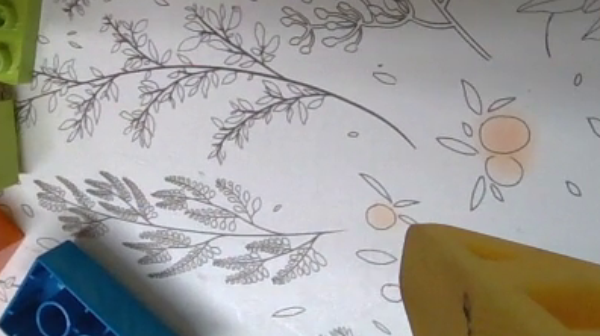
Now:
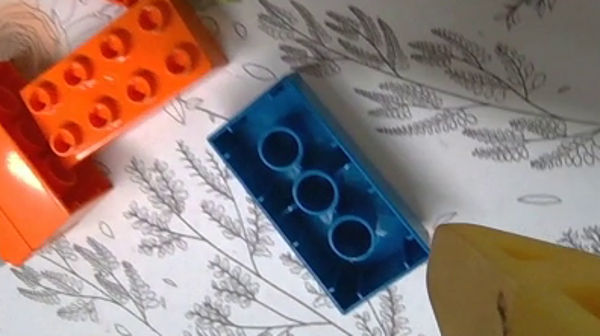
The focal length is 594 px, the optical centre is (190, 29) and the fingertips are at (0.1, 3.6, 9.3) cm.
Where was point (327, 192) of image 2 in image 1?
out of view
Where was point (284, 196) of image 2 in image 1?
out of view
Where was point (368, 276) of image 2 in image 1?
out of view
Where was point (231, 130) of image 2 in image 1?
[11, 313]
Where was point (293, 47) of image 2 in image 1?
[68, 216]
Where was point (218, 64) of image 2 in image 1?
[18, 241]
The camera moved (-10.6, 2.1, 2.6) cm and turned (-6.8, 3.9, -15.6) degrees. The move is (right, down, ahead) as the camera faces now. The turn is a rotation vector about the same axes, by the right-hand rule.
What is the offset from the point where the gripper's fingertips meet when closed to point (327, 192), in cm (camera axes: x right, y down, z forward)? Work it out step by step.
Same point in image 1: out of view, so can't triangulate
Depth by eye ≈ 17.3 cm
Right of the camera = (x - centre x) × depth / focal length = (327 - 190) × 17.3 / 594 = 4.0 cm
Down from the camera = (y - centre y) × depth / focal length = (192 - 29) × 17.3 / 594 = 4.7 cm
Offset = (right, down, depth) - fingertips = (4.0, 4.7, 17.3) - (0.1, 3.6, 9.3) = (3.9, 1.1, 8.0) cm
Between the fingers? no
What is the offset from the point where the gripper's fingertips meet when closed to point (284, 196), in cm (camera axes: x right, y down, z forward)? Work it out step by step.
Same point in image 1: out of view, so can't triangulate
Depth by eye ≈ 17.8 cm
Right of the camera = (x - centre x) × depth / focal length = (284 - 190) × 17.8 / 594 = 2.8 cm
Down from the camera = (y - centre y) × depth / focal length = (196 - 29) × 17.8 / 594 = 5.0 cm
Offset = (right, down, depth) - fingertips = (2.8, 5.0, 17.8) - (0.1, 3.6, 9.3) = (2.7, 1.4, 8.5) cm
Between the fingers? no
